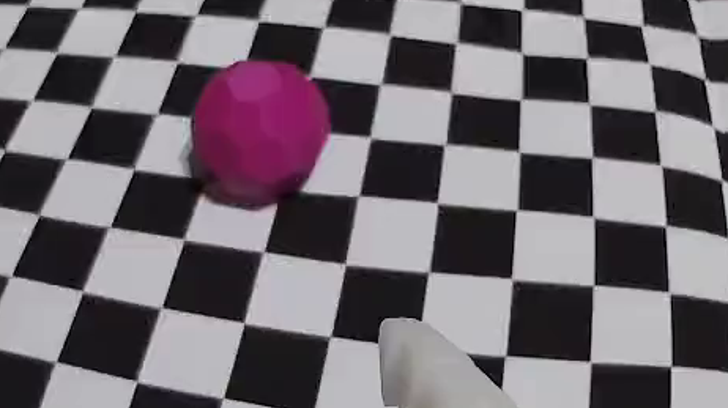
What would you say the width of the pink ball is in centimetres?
Maybe 3.2 centimeters.
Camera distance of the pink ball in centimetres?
It's roughly 19.8 centimeters from the lens.
